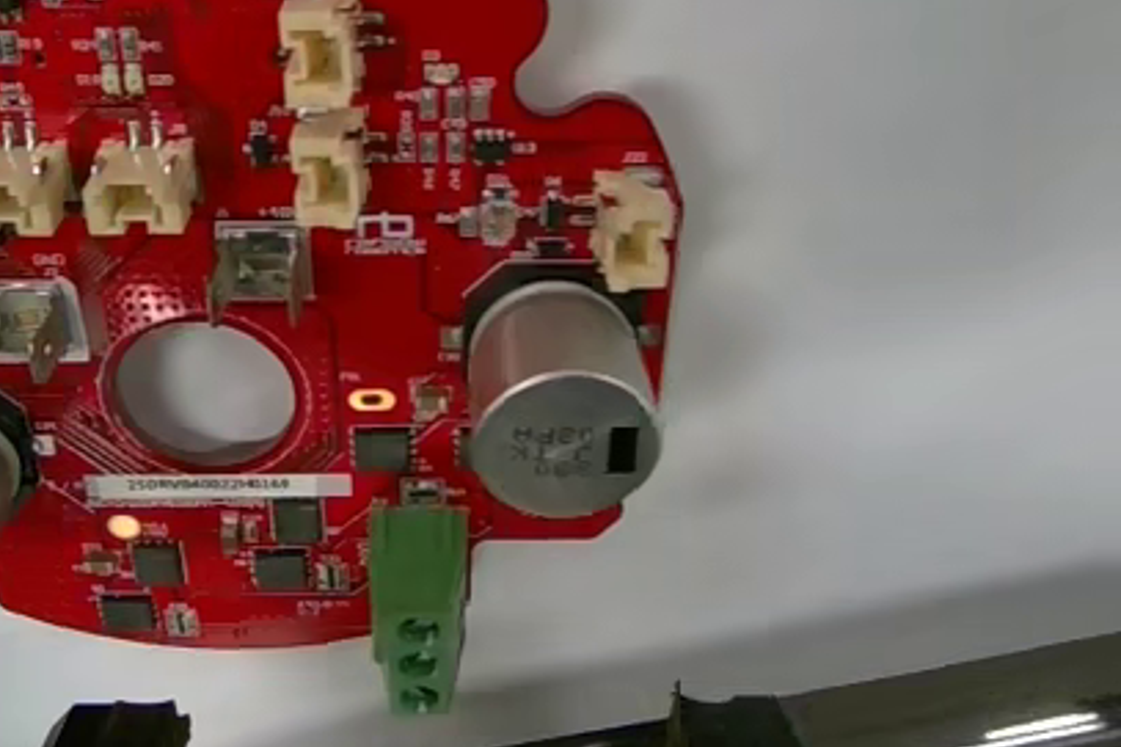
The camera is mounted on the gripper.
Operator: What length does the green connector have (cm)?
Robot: The estimated length of the green connector is 2.1 centimeters.
